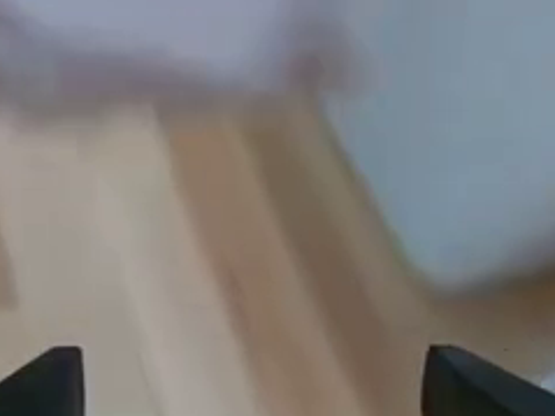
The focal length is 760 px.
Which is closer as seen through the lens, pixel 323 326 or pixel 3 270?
pixel 3 270

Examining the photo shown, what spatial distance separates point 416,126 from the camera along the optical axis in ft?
1.231

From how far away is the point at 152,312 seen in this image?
31.1 centimetres

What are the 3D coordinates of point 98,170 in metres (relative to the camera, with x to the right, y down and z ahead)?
(-0.083, -0.017, 0.342)

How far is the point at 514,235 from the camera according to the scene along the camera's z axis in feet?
1.127

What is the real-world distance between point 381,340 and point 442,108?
0.362 ft

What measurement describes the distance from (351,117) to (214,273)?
0.128m

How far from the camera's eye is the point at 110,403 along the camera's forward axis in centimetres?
27.9

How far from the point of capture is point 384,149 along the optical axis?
0.397 m

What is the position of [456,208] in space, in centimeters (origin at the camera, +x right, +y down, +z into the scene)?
(8.1, 0.1, 36.1)

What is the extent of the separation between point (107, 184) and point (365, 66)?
5.86 inches

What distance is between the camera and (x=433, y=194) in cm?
37.2

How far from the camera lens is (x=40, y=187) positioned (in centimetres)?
32.2

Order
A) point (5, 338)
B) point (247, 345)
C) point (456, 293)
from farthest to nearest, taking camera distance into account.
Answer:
point (456, 293)
point (247, 345)
point (5, 338)

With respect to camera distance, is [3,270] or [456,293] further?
[456,293]

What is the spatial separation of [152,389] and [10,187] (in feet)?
0.351

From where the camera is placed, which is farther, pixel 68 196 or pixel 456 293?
pixel 456 293

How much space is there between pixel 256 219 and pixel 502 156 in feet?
0.371

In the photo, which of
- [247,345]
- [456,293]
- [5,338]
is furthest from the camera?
[456,293]

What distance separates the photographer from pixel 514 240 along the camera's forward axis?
34.5cm

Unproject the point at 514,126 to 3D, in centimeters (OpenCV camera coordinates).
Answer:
(9.6, -3.3, 32.8)

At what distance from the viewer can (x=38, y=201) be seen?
31.7 cm

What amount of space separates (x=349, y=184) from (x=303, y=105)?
55mm
